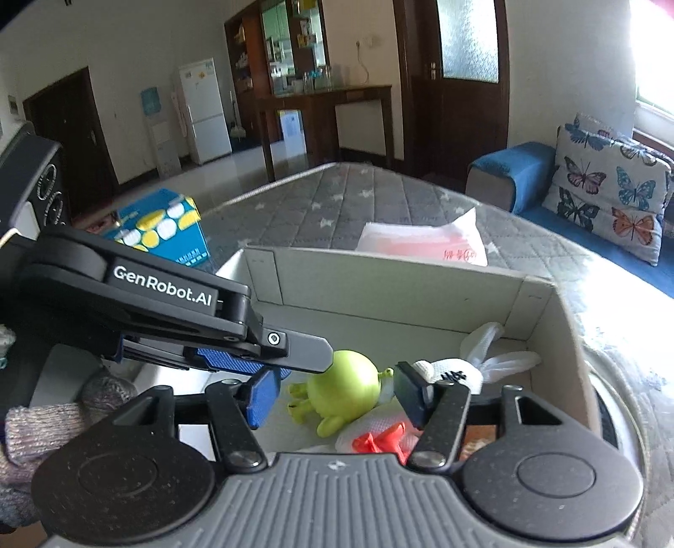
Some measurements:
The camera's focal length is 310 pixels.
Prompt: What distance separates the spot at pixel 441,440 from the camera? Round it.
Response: Approximately 0.06 meters

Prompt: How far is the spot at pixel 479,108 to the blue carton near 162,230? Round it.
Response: Approximately 2.16 meters

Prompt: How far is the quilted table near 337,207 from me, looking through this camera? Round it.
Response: Approximately 0.50 meters

